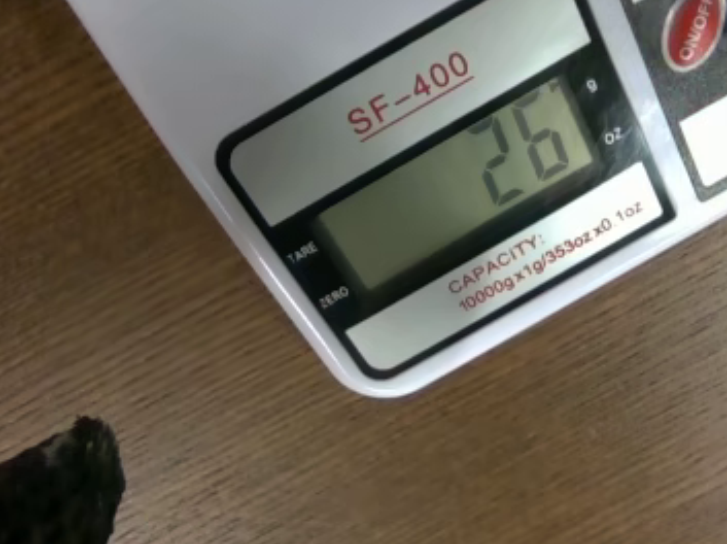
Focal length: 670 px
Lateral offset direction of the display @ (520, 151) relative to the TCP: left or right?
Right.

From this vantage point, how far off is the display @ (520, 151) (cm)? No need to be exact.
About 12 cm.

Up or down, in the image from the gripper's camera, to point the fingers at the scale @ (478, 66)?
Up.

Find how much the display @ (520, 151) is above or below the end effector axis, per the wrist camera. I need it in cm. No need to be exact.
Up: 3 cm.

